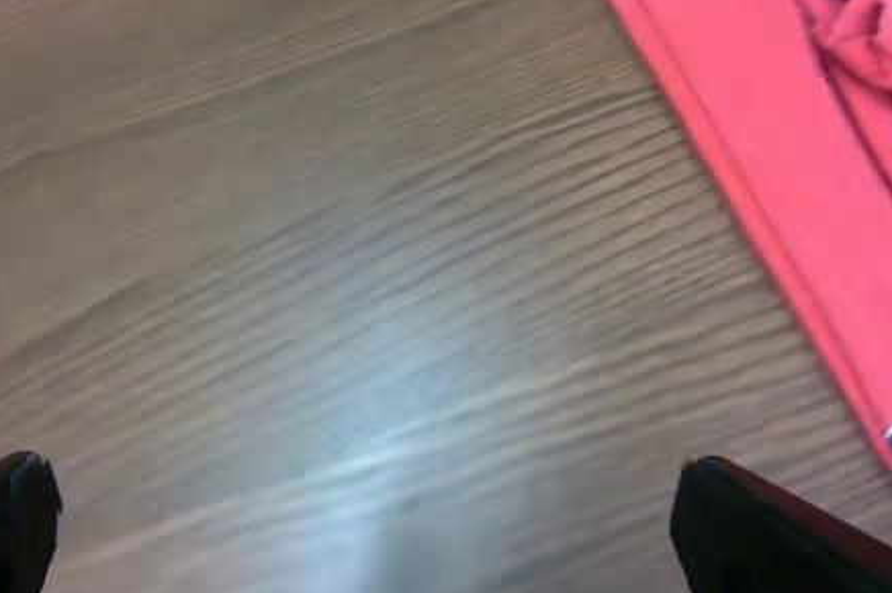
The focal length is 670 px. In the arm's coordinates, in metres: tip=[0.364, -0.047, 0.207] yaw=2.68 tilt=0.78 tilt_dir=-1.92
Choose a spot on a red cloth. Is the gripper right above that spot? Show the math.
Red cloth: pixel (850, 107)
Spot straight below the gripper: (419, 488)
Offset right in the picture ≈ 0.211 m
Offset up in the picture ≈ 0.172 m
Picture right, in the arm's axes = (cos(yaw), sin(yaw)) = (cos(2.68), sin(2.68)) = (-0.895, 0.445)
Picture up, in the arm's axes = (-sin(yaw), cos(yaw)) = (-0.445, -0.895)
Move = offset right * picture right + offset up * picture up = 0.211 * (-0.895, 0.445) + 0.172 * (-0.445, -0.895) = (-0.265, -0.060) m
New position = tip + move = (0.364, -0.047) + (-0.265, -0.060) = (0.099, -0.107) m
Length of the move = sqrt((-0.265)^2 + (-0.060)^2) = 0.272 m
Lined up (within 0.02 m)? 0.272 >= 0.02, so no
